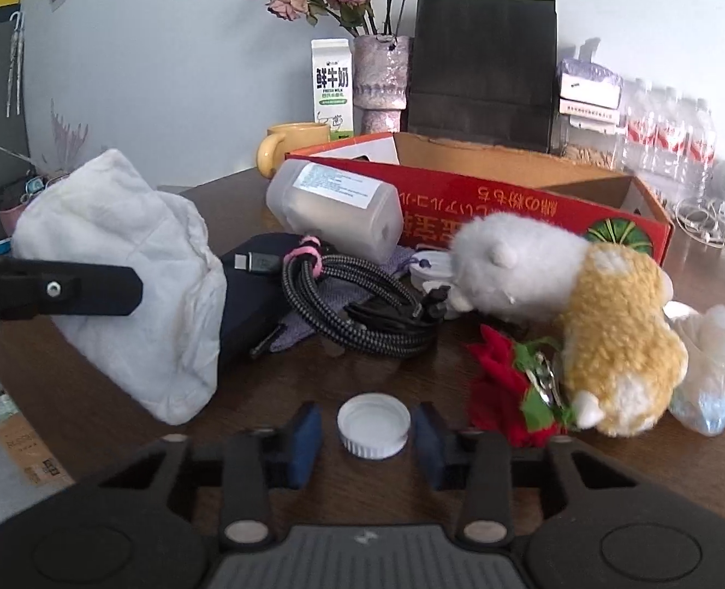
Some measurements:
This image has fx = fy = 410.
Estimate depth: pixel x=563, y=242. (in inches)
7.0 in
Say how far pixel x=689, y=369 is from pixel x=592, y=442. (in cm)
6.2 cm
